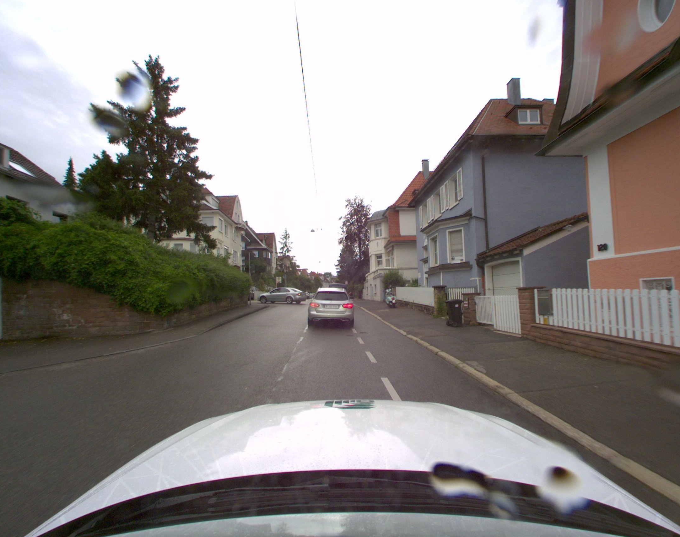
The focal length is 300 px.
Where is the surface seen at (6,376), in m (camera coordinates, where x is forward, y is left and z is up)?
(5.43, 5.91, -1.89)

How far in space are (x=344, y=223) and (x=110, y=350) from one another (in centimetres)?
3503

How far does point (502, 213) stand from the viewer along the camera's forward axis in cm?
1397

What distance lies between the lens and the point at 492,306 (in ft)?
30.1

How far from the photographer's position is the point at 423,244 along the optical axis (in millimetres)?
21463

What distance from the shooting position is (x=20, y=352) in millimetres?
7506

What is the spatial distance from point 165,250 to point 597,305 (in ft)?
50.8

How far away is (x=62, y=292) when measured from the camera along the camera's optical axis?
35.1ft

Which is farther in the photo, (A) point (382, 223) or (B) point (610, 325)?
(A) point (382, 223)

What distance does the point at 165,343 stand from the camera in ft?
26.8

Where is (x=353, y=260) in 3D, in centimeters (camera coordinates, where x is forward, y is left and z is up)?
(4290, -200, 113)

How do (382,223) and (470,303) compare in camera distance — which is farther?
(382,223)

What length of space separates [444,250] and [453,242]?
1.83 feet

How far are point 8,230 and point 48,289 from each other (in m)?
2.10

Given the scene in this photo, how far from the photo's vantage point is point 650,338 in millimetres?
4527

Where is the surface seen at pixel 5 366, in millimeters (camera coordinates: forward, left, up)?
(5986, 6508, -1893)

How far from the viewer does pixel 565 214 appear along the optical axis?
551 inches

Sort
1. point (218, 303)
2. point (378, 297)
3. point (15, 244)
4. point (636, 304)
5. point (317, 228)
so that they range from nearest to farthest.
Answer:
point (636, 304) → point (15, 244) → point (218, 303) → point (378, 297) → point (317, 228)

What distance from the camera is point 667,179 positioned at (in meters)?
6.09

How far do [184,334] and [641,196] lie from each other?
12.5 metres

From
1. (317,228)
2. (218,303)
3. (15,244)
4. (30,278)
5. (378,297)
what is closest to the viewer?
(15,244)

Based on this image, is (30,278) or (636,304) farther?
(30,278)

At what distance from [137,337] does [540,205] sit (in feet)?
55.3
